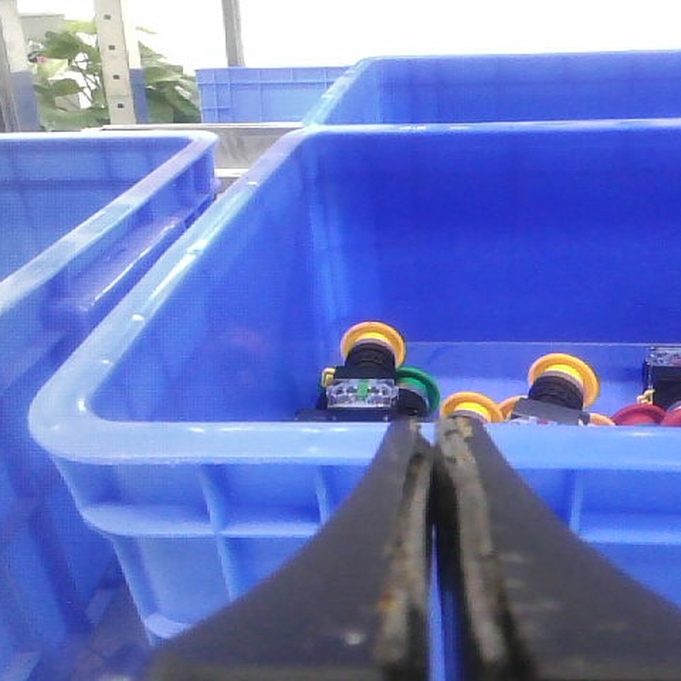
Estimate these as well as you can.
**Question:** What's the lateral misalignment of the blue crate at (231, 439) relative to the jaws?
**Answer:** Left by 4.8 centimetres.

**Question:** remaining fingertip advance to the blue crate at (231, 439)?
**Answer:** 5.6 centimetres.

